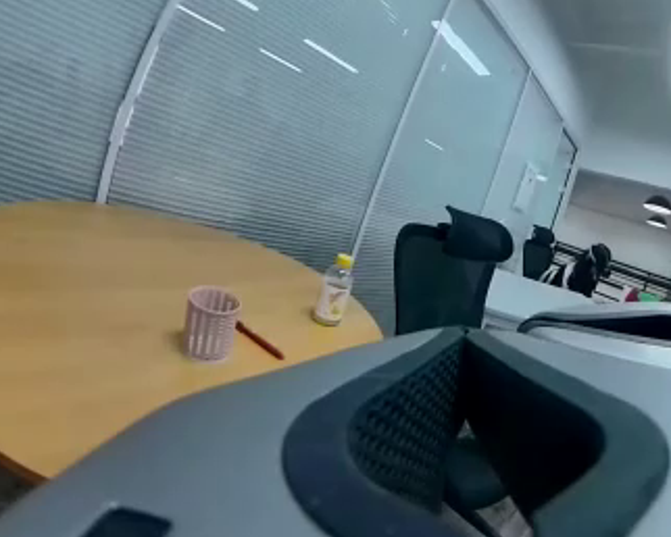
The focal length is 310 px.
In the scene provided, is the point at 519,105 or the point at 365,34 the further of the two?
the point at 519,105

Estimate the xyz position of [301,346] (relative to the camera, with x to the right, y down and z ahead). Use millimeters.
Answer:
(-73, 161, 704)

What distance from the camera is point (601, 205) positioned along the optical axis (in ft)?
12.512

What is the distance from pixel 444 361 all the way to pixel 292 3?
1.339m

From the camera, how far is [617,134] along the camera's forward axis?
2465 mm

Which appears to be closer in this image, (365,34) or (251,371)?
(251,371)

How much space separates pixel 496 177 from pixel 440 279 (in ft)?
5.050

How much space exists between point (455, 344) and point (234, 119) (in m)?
1.224

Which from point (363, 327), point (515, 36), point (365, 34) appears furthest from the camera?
point (515, 36)

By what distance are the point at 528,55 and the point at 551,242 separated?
1641mm

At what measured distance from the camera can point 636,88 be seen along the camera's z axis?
207.4cm

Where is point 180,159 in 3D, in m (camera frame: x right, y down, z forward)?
(-0.559, -0.344, 1.098)

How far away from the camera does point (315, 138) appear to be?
1.294 m

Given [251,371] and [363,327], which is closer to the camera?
[251,371]

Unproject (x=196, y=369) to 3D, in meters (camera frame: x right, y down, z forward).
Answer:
(-0.226, 0.165, 0.544)

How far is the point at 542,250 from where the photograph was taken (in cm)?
232.9

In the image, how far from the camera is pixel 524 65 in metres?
1.715

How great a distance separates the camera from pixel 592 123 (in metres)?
2.661

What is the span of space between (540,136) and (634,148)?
1619 mm

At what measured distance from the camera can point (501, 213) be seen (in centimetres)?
234.4

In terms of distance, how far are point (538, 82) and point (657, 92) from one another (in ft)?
6.651

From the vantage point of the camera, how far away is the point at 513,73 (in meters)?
1.693

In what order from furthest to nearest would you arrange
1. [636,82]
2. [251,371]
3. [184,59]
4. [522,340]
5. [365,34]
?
[636,82] > [365,34] > [184,59] > [251,371] > [522,340]
